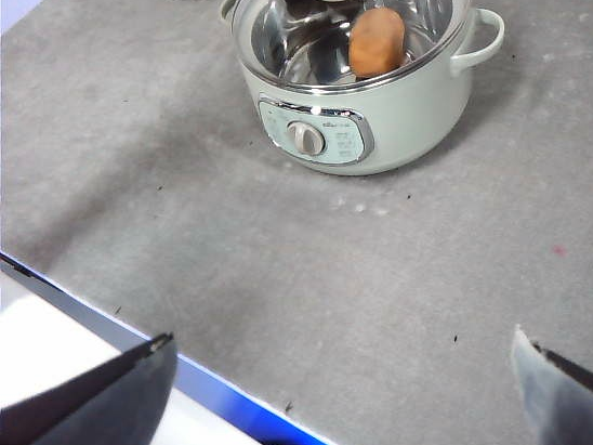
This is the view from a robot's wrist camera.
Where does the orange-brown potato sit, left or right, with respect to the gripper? Right
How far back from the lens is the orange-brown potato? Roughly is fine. 51 centimetres
